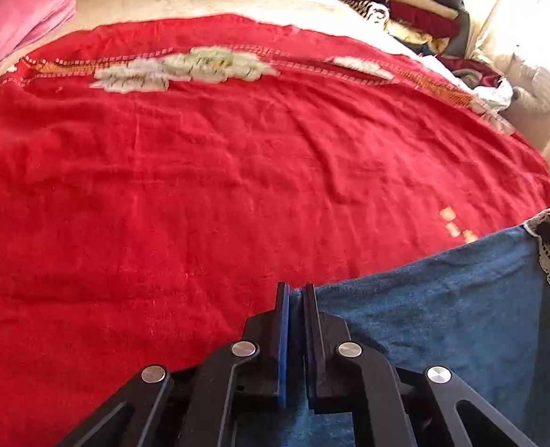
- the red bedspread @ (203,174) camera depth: 17.6 centimeters
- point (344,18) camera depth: 73.2 centimeters
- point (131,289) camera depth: 12.5 centimeters
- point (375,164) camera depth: 22.7 centimeters
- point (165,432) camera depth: 5.4 centimeters
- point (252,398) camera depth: 6.4 centimeters
